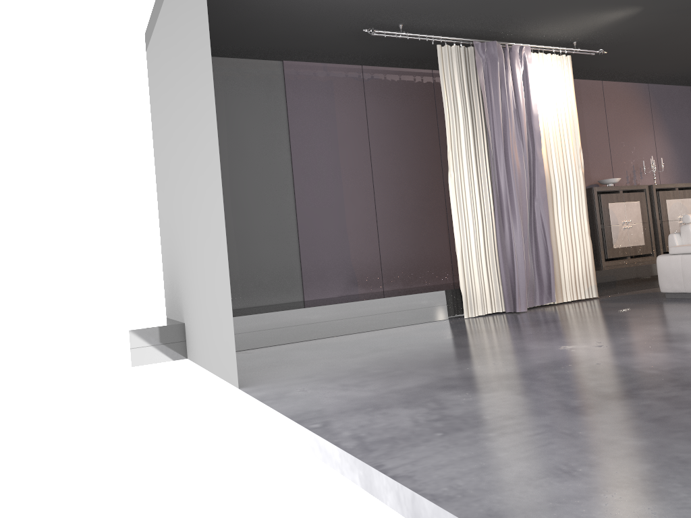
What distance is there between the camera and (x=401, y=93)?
7.34m

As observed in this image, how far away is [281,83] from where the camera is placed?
670 centimetres

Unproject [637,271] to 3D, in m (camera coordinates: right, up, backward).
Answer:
(3.61, -0.52, -7.38)

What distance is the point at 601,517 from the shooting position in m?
1.49

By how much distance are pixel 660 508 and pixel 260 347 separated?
4.10m

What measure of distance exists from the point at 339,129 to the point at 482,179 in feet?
5.75

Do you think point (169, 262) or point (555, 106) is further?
point (555, 106)

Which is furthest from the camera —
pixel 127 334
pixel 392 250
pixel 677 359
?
pixel 392 250

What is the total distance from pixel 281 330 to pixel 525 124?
3.40 metres

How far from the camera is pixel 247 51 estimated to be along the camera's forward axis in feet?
20.8

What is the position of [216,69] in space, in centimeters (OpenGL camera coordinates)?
(-138, 172, -640)

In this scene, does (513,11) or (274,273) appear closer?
(513,11)

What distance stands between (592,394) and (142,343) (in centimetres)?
354

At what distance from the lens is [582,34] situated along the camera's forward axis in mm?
6757

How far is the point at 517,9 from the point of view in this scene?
5.87 metres

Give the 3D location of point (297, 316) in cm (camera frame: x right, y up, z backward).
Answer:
(-43, -80, -546)

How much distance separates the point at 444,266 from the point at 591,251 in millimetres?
1700

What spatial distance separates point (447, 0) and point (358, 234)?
2.71m

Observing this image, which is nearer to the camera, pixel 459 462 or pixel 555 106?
pixel 459 462

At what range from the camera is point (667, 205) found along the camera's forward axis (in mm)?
8608

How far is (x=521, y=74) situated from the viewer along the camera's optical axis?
651 centimetres

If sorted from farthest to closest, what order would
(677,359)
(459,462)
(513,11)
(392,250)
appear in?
(392,250) > (513,11) > (677,359) > (459,462)

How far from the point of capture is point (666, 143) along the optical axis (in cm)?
934
